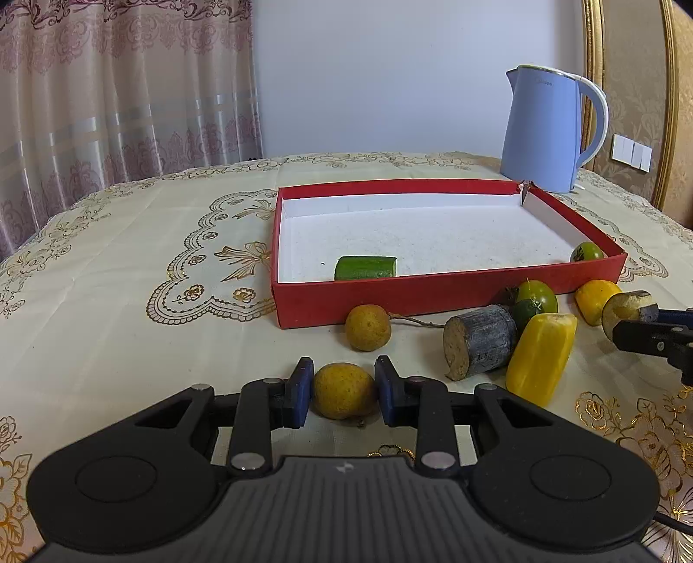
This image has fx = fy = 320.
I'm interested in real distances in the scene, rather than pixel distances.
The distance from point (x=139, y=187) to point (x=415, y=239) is 52.9 centimeters.
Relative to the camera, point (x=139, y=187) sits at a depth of 51.3 centimeters.
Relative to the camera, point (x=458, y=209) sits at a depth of 36.3 centimeters.
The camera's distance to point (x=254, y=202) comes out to 40.2 centimeters.
